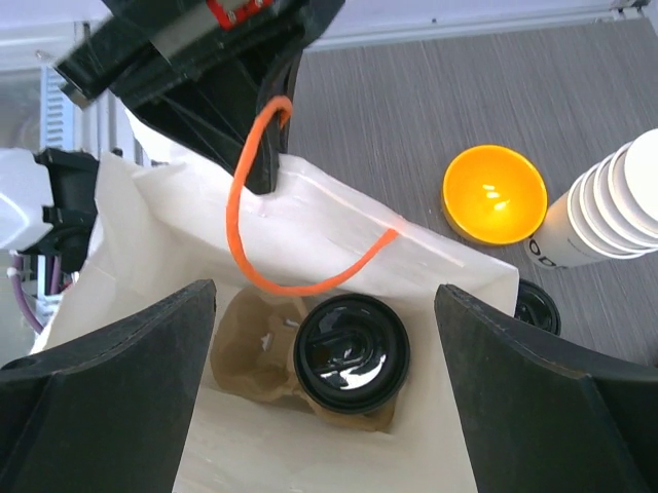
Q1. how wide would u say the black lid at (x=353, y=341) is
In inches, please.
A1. 3.2

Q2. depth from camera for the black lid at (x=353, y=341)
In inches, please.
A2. 11.5

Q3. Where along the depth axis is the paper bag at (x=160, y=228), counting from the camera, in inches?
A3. 9.9

